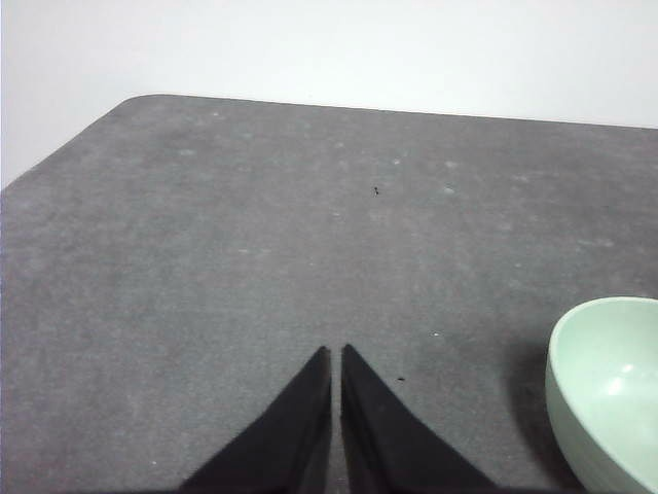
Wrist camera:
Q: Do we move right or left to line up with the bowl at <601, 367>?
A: right
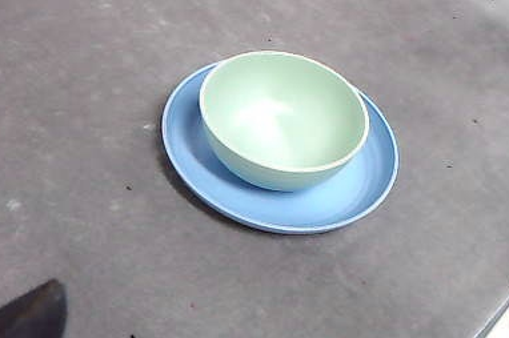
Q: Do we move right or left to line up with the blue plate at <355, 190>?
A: right
